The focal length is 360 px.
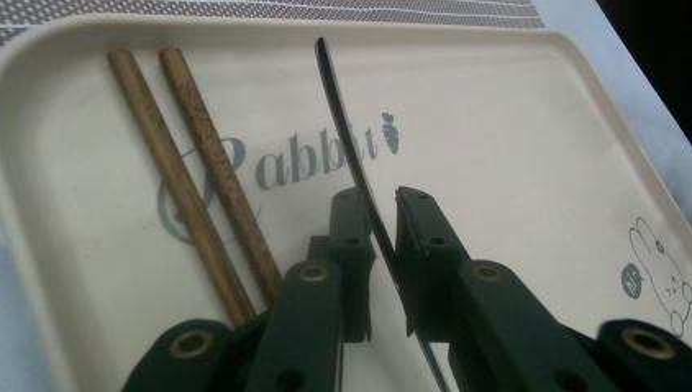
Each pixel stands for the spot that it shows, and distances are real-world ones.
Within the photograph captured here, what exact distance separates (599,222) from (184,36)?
0.847ft

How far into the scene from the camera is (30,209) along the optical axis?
78 millimetres

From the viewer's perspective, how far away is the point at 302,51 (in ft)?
0.478

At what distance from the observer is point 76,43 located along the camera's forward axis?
0.094 meters

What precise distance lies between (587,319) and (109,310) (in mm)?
215

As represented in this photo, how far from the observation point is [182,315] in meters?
0.091

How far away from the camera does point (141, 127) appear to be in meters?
0.100

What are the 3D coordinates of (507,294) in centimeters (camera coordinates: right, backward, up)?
(2.9, -6.4, -1.8)

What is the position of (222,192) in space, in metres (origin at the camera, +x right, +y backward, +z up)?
(-0.036, -0.104, 0.001)

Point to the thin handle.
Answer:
(336, 105)

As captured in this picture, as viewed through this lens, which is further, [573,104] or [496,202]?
[573,104]

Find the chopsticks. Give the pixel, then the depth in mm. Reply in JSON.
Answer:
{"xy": [174, 169], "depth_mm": 99}

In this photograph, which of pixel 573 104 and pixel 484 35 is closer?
pixel 484 35

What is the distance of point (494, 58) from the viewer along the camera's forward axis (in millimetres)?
236

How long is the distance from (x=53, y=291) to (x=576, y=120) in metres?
0.320

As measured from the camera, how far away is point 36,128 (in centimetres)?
8.8

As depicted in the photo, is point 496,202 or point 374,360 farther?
point 496,202

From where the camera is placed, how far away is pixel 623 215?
0.835ft

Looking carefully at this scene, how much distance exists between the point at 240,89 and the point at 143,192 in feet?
0.162
